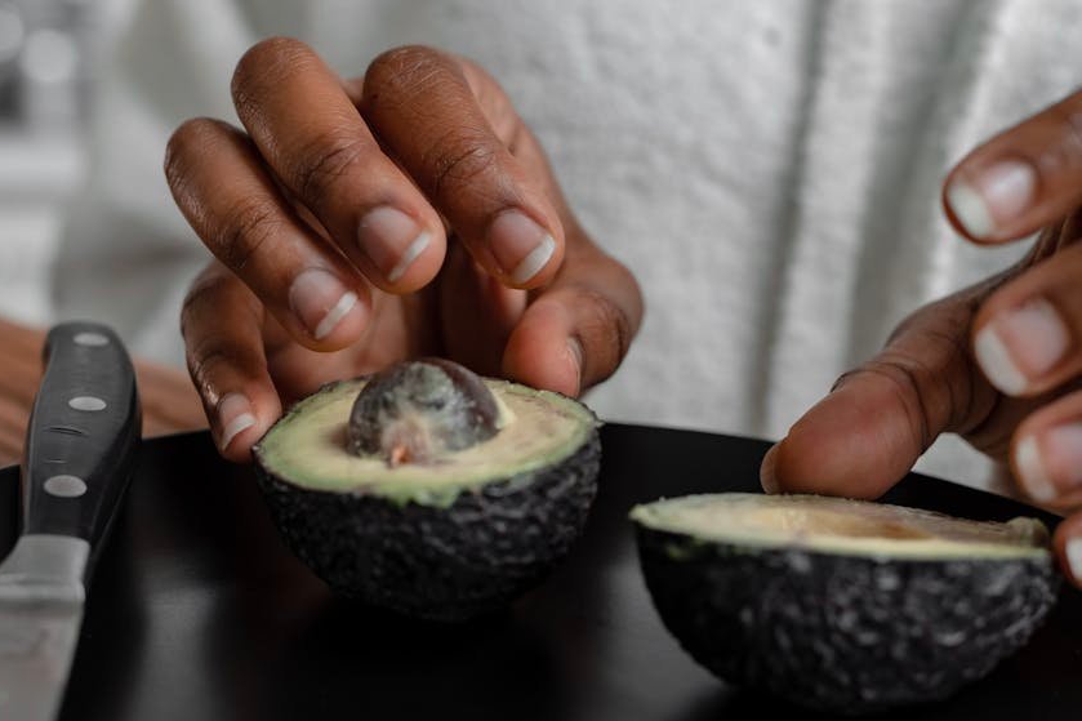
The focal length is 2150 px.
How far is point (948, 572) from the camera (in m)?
0.428
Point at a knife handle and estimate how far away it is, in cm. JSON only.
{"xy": [81, 434], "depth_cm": 50.8}
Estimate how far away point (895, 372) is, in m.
0.537
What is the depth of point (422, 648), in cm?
46.3
